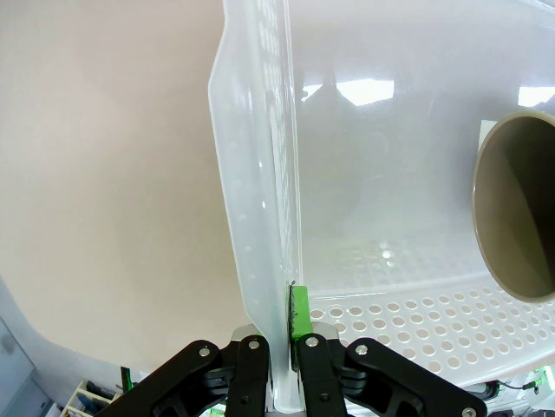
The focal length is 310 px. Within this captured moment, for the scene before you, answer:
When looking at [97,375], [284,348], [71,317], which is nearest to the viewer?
[284,348]

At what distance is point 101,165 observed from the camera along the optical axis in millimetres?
211

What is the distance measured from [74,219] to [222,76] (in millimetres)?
244

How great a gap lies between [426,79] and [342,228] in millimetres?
108

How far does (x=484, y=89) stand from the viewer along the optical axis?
148 mm

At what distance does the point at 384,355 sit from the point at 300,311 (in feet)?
0.123

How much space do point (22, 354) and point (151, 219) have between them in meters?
4.229

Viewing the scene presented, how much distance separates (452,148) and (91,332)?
0.414 m

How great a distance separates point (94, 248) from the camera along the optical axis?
252mm

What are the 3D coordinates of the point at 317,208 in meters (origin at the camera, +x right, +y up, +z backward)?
(0.026, 0.003, -0.201)

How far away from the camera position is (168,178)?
8.18 inches

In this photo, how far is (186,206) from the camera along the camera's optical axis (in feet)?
0.707

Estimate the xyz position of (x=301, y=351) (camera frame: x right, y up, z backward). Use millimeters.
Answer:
(8, -45, -96)

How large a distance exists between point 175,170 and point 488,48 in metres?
0.215

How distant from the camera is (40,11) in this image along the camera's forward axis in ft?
0.510

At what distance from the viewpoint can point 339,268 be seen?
22.0 centimetres

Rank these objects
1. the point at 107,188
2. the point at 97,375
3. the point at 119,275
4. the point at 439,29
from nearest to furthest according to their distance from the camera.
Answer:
the point at 439,29 < the point at 107,188 < the point at 119,275 < the point at 97,375

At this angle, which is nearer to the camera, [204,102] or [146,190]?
[204,102]

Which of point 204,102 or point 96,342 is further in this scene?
point 96,342

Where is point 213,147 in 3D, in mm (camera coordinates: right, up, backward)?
(-40, 41, -193)

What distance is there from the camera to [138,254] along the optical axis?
24.5cm

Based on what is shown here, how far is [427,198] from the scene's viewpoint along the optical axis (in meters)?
0.186

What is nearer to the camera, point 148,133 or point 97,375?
point 148,133
